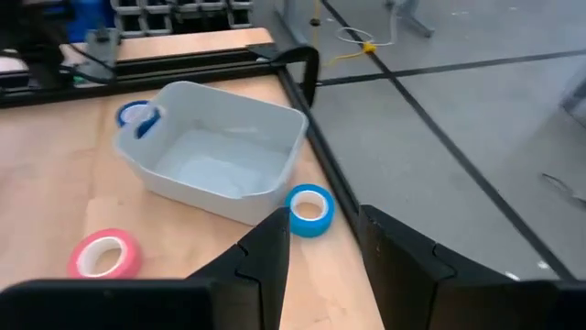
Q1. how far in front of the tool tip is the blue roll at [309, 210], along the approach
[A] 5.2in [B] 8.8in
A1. [B]

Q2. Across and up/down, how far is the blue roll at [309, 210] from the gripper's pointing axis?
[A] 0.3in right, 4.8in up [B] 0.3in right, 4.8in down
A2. [B]

